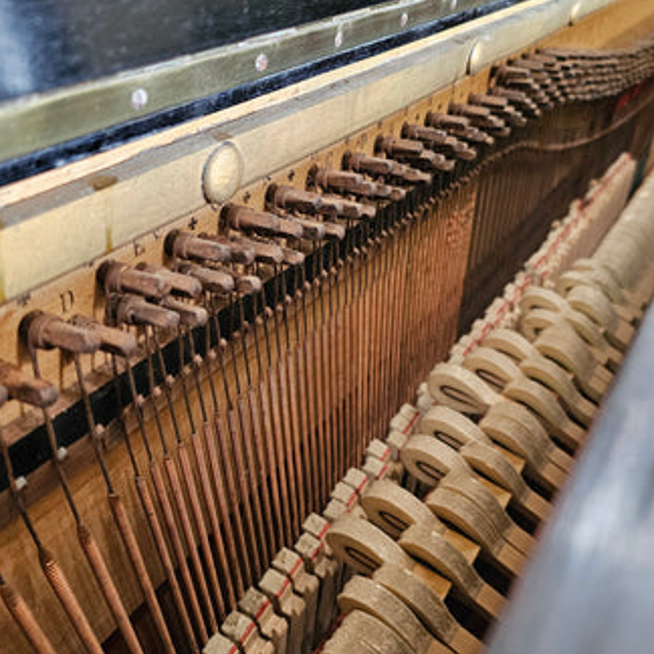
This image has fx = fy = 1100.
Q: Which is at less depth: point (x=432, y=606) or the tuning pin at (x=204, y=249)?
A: The tuning pin at (x=204, y=249)
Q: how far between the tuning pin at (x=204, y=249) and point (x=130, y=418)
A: ~2.9 inches
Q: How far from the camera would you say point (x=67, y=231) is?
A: ~13.7 inches
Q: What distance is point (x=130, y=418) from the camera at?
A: ~16.3 inches
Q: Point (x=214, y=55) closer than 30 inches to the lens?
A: Yes
